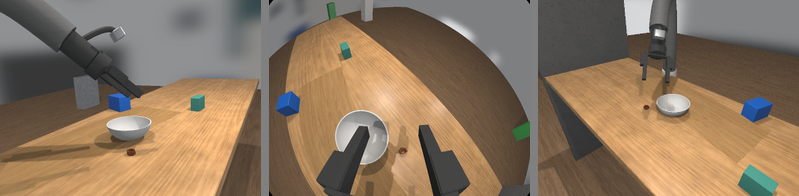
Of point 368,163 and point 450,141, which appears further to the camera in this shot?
point 450,141

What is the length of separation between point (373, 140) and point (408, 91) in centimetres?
18.8

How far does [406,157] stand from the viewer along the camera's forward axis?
23.2cm

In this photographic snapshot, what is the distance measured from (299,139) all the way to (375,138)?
10.64 inches

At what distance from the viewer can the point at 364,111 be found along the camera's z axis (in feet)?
0.764

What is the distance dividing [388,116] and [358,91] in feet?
0.418

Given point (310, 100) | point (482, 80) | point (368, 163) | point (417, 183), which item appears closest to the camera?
point (368, 163)

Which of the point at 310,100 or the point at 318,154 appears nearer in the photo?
the point at 318,154

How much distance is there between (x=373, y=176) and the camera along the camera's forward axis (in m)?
0.194

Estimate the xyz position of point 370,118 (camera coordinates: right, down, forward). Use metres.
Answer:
(-0.075, 0.052, 0.246)

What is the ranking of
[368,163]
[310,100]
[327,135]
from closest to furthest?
[368,163] < [327,135] < [310,100]

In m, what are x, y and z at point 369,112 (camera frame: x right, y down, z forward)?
(-0.072, 0.034, 0.233)

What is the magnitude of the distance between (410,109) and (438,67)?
55.91 inches

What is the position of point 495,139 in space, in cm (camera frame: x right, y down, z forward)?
(159.2, 68.1, 100.9)

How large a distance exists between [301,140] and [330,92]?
0.197 metres

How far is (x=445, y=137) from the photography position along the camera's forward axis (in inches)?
10.72

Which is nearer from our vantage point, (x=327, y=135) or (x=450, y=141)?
(x=327, y=135)

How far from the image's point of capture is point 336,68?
1.104 ft

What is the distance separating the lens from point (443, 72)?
144.8 cm

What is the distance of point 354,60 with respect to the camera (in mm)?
369

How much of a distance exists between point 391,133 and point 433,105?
166 millimetres

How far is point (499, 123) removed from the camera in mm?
1168

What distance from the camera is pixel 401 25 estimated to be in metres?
2.148
